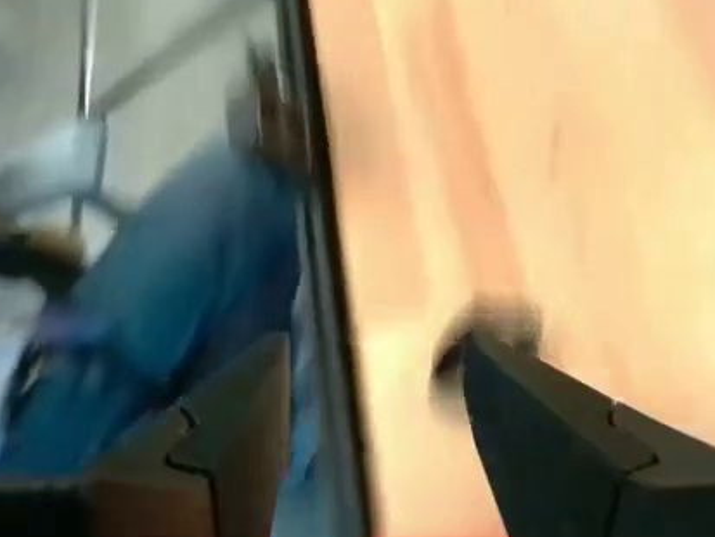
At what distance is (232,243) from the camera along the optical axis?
0.771 m

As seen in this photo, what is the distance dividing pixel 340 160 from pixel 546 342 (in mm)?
166

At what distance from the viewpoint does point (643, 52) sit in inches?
10.25

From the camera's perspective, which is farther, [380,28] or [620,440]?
[380,28]

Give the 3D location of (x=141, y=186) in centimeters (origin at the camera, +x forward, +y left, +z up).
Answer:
(191.8, 75.3, 28.6)

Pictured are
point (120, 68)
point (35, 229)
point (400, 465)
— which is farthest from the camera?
point (120, 68)

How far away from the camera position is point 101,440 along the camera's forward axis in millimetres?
686

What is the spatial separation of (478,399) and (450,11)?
0.286 metres

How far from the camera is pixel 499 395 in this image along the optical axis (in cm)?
9.1

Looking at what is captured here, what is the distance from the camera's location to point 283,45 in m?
0.398

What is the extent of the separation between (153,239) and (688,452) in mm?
777

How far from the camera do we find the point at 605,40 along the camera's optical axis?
0.272m

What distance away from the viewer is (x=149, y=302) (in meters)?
0.755

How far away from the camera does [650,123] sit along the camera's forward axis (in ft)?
0.825

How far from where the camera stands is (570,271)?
0.255 meters

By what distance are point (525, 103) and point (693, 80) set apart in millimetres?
72

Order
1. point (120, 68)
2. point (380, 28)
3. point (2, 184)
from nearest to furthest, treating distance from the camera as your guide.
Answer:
point (380, 28) → point (2, 184) → point (120, 68)

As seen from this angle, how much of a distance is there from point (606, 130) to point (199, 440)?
25.2cm

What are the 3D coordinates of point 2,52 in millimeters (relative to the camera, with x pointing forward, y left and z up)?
(2931, 1926, 1169)

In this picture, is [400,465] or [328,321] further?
[328,321]

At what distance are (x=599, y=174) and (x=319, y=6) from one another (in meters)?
0.239

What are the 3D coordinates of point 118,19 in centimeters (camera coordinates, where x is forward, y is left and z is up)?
(232.4, 101.6, 105.5)

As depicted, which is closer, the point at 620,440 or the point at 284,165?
the point at 620,440
